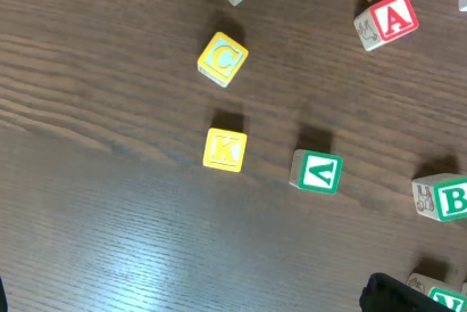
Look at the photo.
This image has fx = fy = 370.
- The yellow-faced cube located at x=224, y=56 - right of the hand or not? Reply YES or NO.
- YES
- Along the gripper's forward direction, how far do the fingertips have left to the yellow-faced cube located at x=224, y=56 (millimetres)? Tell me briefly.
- Something like 221 mm.
